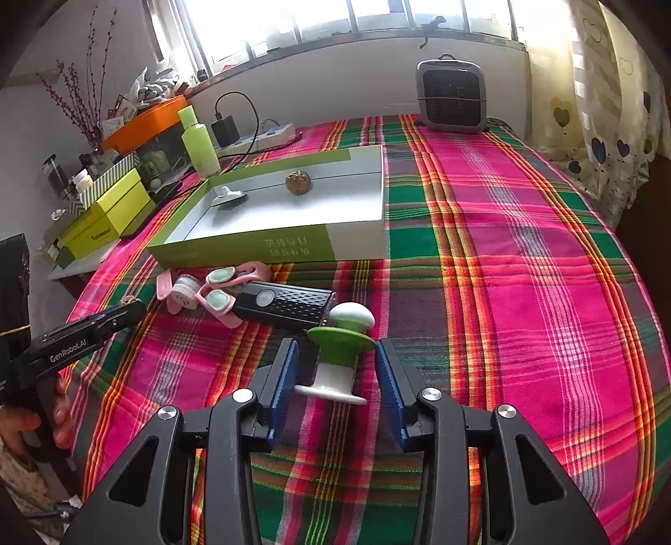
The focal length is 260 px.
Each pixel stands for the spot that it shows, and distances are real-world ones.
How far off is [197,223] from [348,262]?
22.4 centimetres

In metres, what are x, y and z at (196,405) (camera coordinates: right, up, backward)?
(-0.089, -0.081, -0.138)

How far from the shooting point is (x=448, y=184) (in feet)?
0.785

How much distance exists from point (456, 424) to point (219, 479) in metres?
0.065

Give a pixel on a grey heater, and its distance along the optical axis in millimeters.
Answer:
[451,97], 304 millimeters

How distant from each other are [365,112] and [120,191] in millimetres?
608

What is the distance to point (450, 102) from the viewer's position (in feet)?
1.024

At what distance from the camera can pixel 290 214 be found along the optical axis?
256mm

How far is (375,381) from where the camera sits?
0.423 feet

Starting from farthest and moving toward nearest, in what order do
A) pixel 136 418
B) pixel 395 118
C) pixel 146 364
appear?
pixel 395 118 → pixel 146 364 → pixel 136 418

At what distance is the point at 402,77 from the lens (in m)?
0.462

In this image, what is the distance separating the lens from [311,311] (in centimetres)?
14.3

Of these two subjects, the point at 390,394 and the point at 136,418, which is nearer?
the point at 390,394

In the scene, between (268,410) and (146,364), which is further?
(146,364)

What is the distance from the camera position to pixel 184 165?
600mm

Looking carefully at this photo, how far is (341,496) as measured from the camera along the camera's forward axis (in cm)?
9.1

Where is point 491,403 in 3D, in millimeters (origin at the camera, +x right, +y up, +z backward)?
(81, -63, -104)

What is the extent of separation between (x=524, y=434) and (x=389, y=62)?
0.690m
